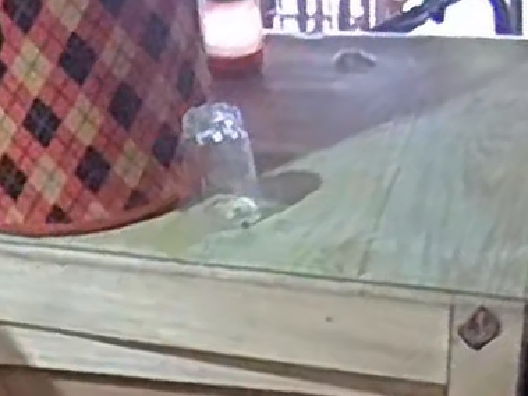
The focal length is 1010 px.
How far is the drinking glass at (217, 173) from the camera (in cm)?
86.9
